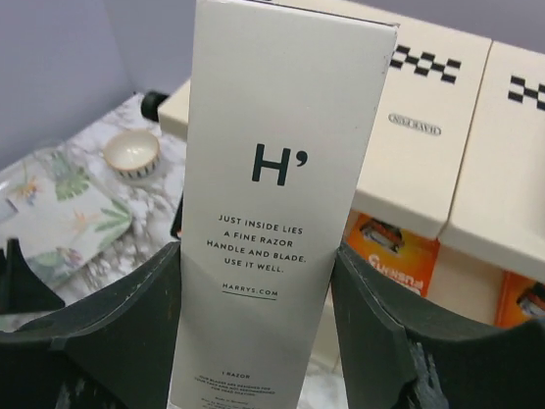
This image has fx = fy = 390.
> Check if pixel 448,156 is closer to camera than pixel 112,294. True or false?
False.
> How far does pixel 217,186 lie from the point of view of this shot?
Pixel 217,186 lies at roughly 11.8 cm from the camera.
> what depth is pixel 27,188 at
Pixel 27,188 is at a depth of 78.2 cm.
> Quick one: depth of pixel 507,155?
The distance from the camera to pixel 507,155 is 28.8 cm.
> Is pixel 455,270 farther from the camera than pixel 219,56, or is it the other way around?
Comparing pixel 219,56 and pixel 455,270, the more distant object is pixel 455,270.
